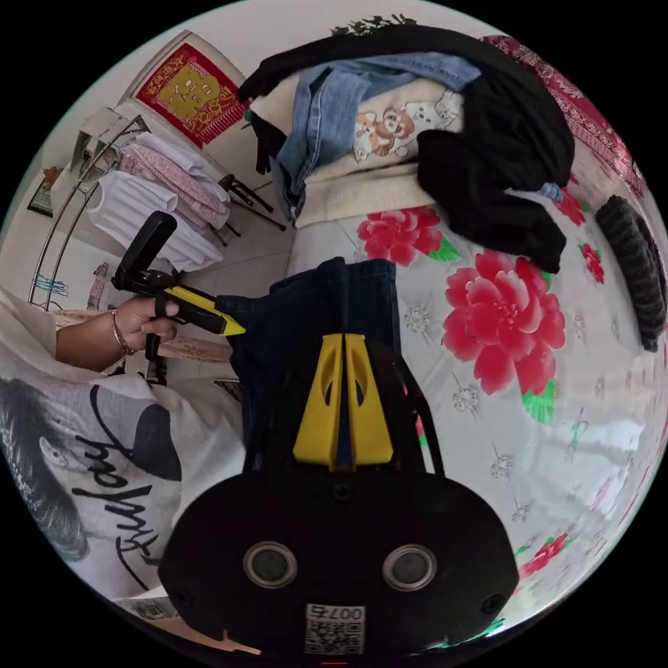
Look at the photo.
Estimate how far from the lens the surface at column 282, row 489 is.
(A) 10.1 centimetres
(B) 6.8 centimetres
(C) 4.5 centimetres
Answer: (C) 4.5 centimetres
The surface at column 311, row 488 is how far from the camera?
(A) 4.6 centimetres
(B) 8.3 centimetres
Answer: (A) 4.6 centimetres
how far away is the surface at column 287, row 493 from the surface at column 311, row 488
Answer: 0.7 centimetres.
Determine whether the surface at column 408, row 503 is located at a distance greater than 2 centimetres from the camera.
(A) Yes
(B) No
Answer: (A) Yes
